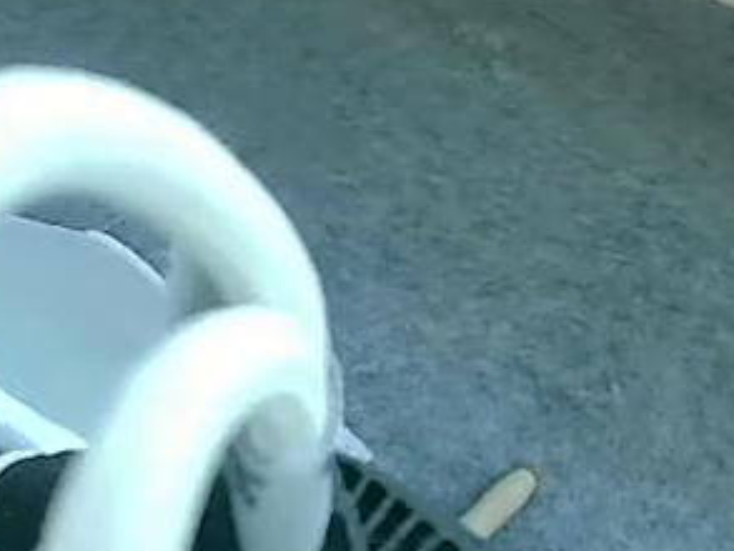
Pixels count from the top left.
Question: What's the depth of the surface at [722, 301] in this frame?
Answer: 404 millimetres

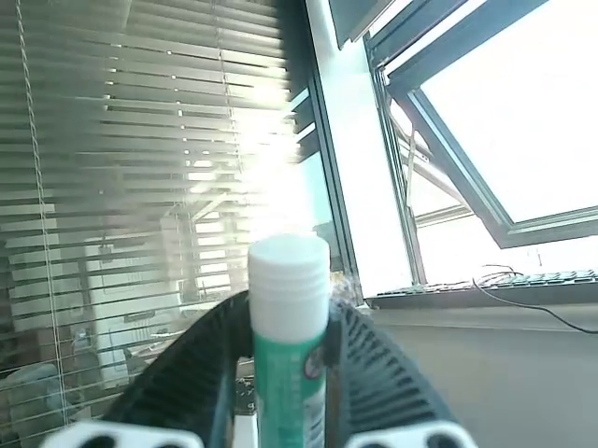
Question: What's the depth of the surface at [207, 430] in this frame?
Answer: 80 millimetres

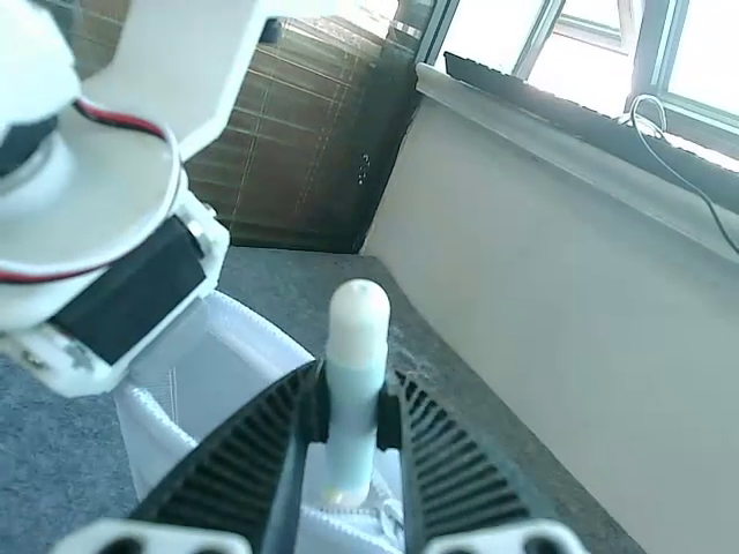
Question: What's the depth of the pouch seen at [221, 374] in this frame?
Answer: 177 millimetres

